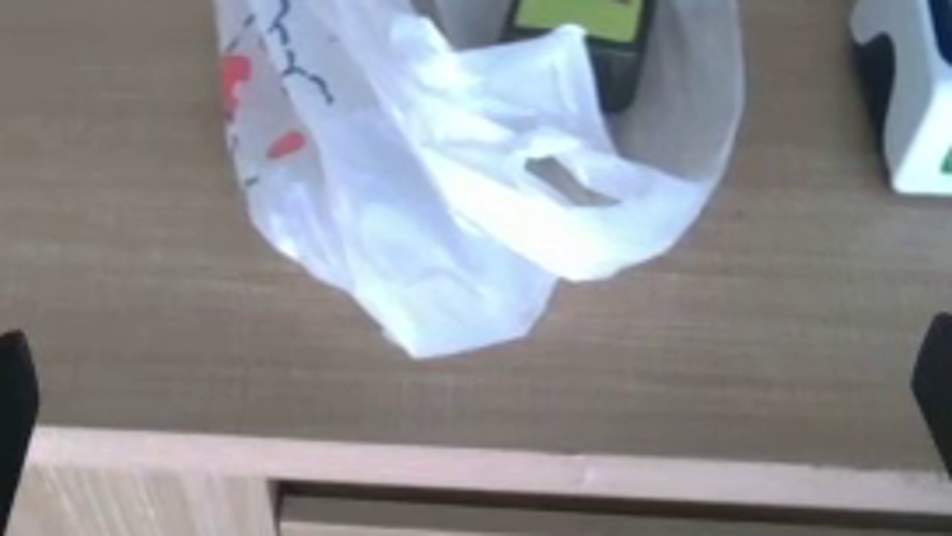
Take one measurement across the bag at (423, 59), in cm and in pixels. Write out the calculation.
Real size ≈ 21.8 cm
Opposite edges: (222, 59), (740, 59)
Size in the image = 740 - 222 = 518 px
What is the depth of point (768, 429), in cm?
42.3
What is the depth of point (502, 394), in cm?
43.0
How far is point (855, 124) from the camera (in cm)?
51.0
